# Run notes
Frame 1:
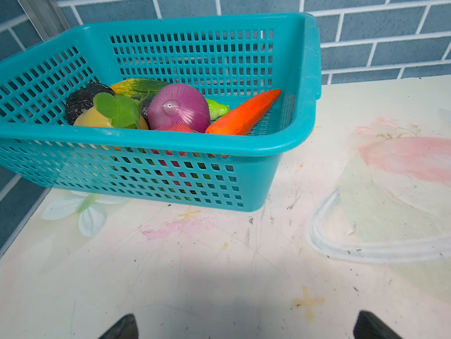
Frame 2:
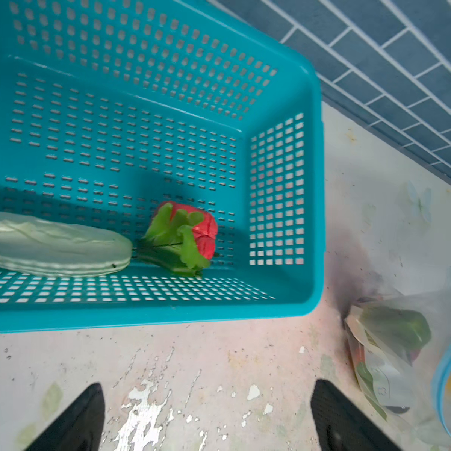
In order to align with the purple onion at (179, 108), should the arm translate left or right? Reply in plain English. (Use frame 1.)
It's left for the purple onion at (179, 108).

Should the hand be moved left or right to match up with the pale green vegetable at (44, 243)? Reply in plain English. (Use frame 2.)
Left, as far as I can tell.

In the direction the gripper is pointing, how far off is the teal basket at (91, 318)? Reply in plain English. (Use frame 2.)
Something like 7.0 centimeters.

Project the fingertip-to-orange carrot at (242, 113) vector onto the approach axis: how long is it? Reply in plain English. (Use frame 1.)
The orange carrot at (242, 113): 23.1 centimeters.

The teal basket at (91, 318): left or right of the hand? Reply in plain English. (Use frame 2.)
For the teal basket at (91, 318), it's left.

